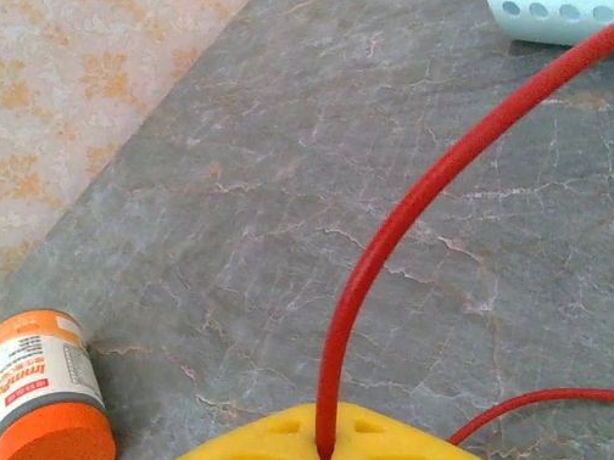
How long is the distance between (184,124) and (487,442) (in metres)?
0.348

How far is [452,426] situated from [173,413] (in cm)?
14.5

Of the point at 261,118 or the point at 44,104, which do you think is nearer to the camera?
the point at 261,118

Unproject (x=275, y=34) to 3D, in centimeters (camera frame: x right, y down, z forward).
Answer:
(-2.6, -16.3, 40.5)

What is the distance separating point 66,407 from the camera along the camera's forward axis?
233 mm

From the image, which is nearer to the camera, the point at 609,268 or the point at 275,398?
the point at 609,268

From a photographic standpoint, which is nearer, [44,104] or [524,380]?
[524,380]

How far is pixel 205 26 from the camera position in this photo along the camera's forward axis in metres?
0.546

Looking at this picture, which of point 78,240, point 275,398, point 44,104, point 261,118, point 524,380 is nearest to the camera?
point 524,380

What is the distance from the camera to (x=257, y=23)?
44.0 cm

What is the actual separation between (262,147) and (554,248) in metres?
0.204

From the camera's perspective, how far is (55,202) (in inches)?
20.92

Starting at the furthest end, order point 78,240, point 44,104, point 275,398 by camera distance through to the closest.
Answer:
point 44,104, point 78,240, point 275,398

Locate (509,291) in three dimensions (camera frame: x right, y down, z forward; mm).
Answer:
(76, 23, 173)

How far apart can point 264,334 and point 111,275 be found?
169mm

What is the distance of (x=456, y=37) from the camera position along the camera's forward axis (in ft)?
0.882

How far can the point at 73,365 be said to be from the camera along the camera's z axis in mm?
262

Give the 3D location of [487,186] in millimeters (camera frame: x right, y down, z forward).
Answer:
(79, -19, 203)

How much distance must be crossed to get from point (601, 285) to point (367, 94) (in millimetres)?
178

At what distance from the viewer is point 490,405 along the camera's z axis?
156 mm

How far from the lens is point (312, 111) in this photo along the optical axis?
313 mm

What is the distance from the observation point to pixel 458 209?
20.6cm

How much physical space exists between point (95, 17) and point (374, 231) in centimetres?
41.3
